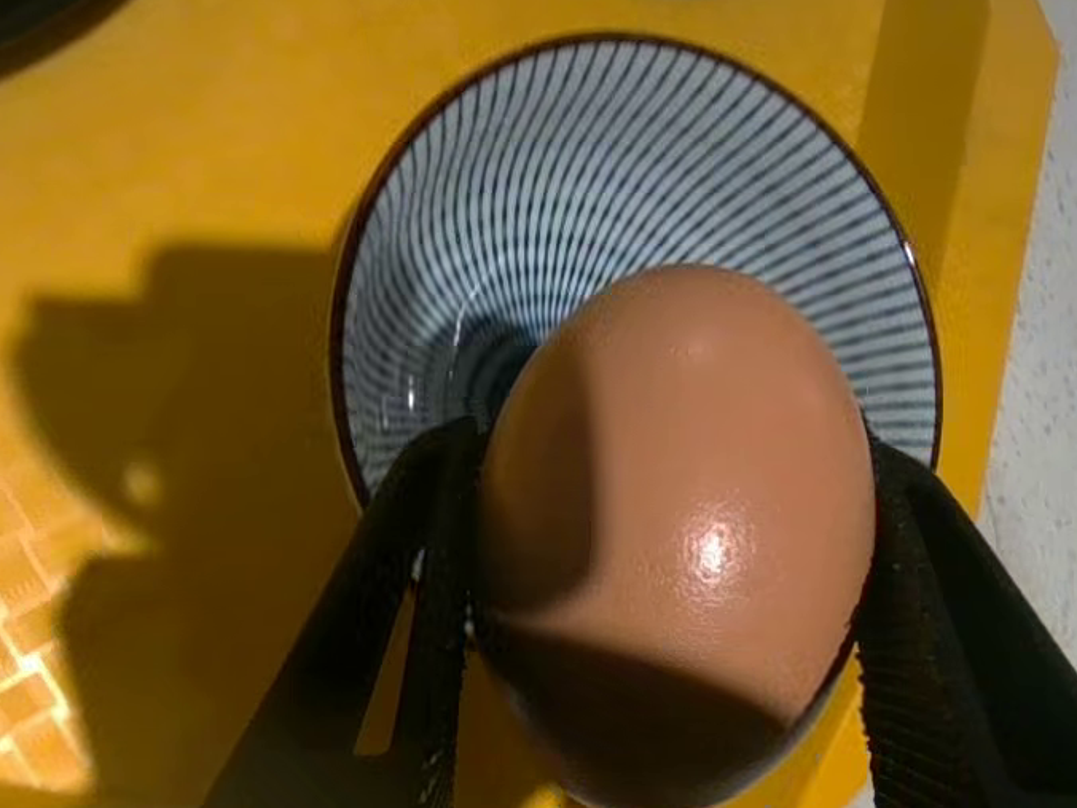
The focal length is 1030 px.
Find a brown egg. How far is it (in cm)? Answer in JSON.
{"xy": [677, 466], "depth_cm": 10.1}
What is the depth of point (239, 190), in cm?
20.4
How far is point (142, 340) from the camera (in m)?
0.195
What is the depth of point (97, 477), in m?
0.191
